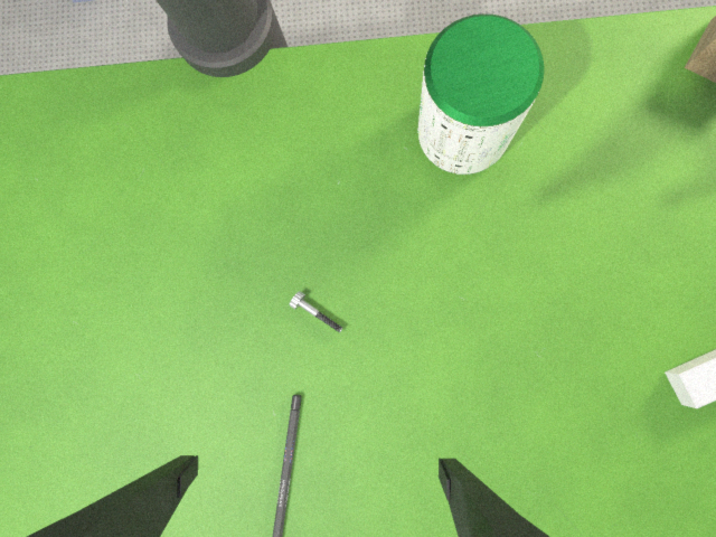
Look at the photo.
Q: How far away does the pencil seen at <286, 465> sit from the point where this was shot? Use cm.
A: 41.1 cm
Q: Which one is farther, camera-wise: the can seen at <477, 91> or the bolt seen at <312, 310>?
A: the bolt
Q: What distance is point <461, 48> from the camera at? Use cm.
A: 33.2 cm
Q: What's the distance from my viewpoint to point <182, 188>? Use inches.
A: 17.8 in
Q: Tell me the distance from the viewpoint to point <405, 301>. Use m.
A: 0.426 m
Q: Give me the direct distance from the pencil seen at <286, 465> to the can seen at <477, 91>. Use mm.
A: 302 mm
